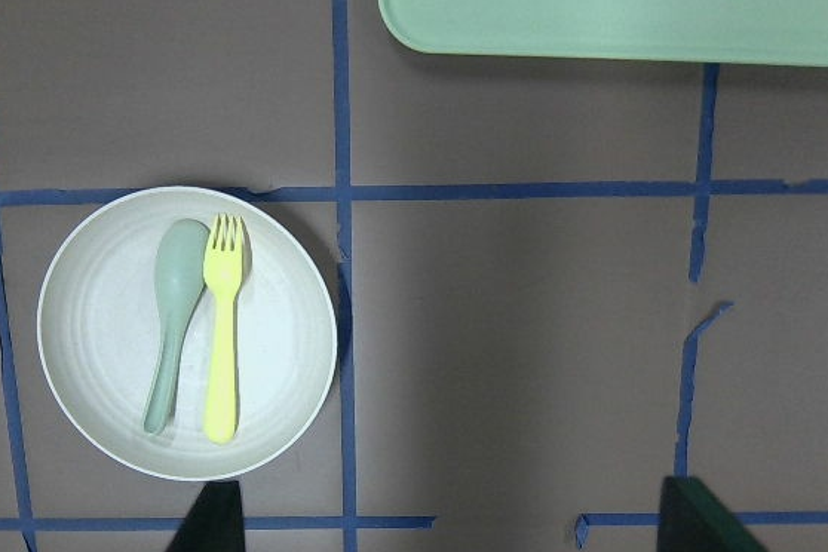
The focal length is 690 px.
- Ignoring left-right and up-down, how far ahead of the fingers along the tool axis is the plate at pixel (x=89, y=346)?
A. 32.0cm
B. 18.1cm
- A.
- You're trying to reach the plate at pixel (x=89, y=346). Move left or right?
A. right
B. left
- B.
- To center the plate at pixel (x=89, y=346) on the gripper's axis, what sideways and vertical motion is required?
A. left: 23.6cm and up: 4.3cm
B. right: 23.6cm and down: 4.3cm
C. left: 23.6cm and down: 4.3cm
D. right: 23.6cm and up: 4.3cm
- C.
